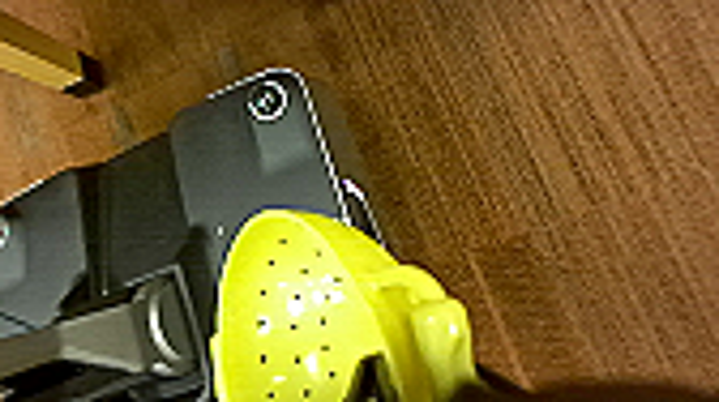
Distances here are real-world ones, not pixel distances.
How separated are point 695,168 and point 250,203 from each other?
0.735 m

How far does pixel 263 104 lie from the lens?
0.527 meters

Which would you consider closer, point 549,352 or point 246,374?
point 246,374

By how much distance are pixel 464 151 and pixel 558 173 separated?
0.172m

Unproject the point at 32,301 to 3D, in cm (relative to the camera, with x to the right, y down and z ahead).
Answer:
(-51.3, 15.9, 60.6)

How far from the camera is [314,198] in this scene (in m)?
0.503

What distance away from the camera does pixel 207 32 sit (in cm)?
90.2

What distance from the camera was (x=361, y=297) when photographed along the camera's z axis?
131 millimetres

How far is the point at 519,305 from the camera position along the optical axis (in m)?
0.705

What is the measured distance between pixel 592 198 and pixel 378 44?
0.505 metres

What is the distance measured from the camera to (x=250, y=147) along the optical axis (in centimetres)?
53.0

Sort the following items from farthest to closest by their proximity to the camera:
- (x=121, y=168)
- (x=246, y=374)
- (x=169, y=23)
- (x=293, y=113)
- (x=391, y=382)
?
(x=169, y=23) > (x=121, y=168) > (x=293, y=113) > (x=246, y=374) > (x=391, y=382)

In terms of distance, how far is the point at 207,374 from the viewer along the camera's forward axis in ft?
1.605

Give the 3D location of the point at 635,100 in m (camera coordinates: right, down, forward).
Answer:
(0.491, -0.179, 0.684)

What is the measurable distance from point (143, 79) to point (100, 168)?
385 mm

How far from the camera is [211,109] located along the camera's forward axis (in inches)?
21.80

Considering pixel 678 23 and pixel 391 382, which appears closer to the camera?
pixel 391 382

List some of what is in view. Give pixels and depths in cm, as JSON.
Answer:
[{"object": "yellow-green bowl", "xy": [310, 310], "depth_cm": 19.7}]
